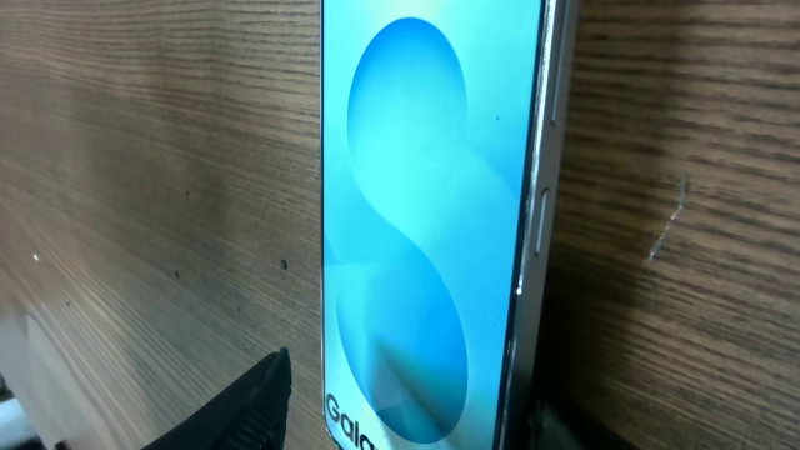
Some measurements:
**In the approach direction, what's the distance between the fingertips and the phone near (445, 69), in mm? No need to be exact.**
5 mm

**Please give the horizontal and the vertical move that line up the jaws with the phone near (445, 69). (Unit: mm) No need to be exact.**
9 mm right; 66 mm up

